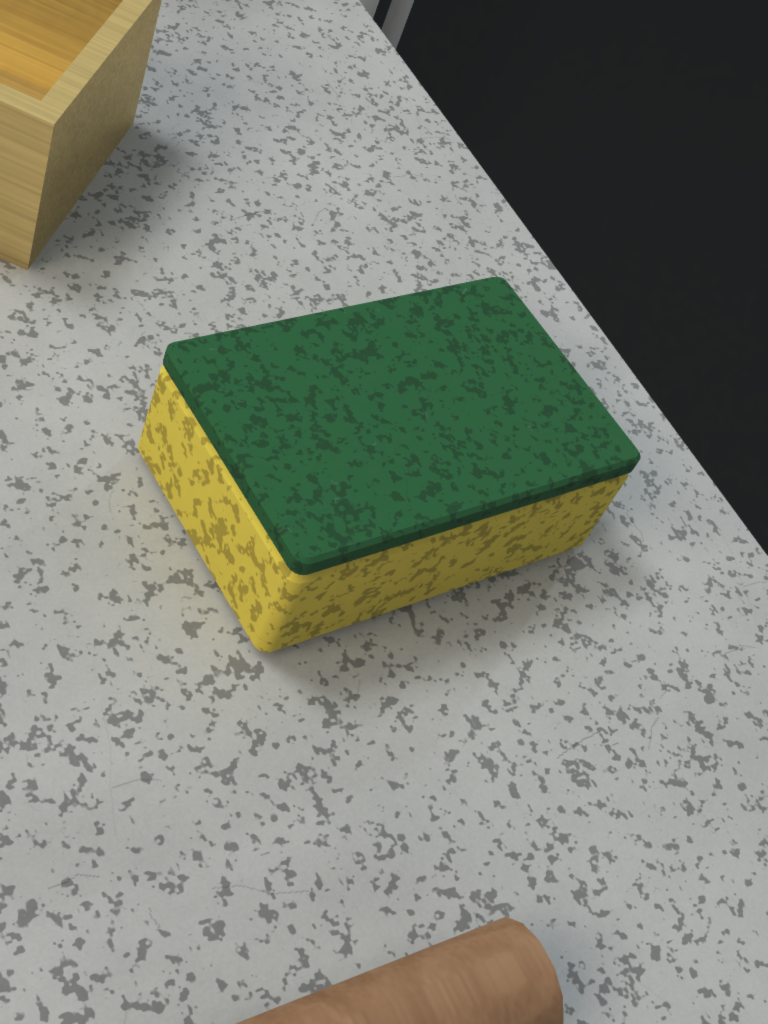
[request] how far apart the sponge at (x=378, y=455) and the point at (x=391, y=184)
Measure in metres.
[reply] about 0.152 metres
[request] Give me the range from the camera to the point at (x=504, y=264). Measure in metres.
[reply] about 0.452 metres
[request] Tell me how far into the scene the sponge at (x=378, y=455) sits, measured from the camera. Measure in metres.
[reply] about 0.335 metres
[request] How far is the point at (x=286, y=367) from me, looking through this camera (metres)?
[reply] about 0.343 metres
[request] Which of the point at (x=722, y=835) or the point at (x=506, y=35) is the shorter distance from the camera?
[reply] the point at (x=722, y=835)
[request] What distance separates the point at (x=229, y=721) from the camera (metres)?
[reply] about 0.324 metres
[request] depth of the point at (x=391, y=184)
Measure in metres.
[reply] about 0.459 metres
